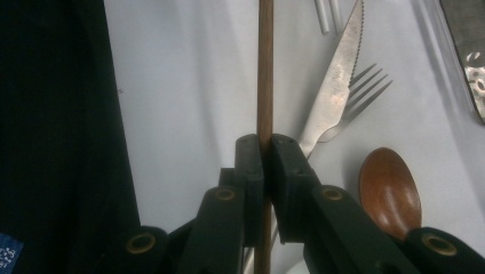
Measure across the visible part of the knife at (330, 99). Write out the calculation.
Physical size ≈ 10.0 cm
Edge pixels: (309, 154), (362, 22)
Size in the image = √((362 − 309)² + (154 − 22)²) = 142 px
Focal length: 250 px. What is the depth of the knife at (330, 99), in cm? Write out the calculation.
Depth = focal length × physical size / size in the image = 250 × 10.0 / 142 = 17.6 cm
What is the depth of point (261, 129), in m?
0.09
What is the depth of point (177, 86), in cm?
17.2
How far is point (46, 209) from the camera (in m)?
0.17
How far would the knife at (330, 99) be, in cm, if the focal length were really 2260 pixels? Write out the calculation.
Depth = focal length × physical size / size in the image = 2260 × 10.0 / 142 = 159.2 cm
